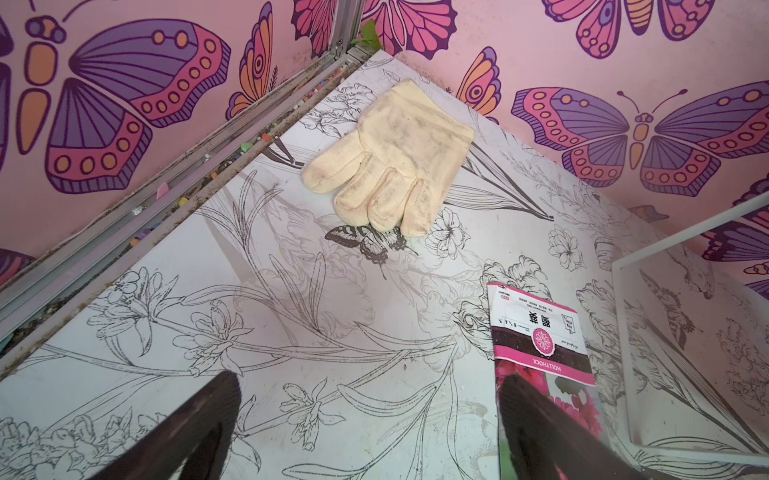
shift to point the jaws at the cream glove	right: 38 millimeters, then up: 29 millimeters
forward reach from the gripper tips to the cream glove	262 millimeters
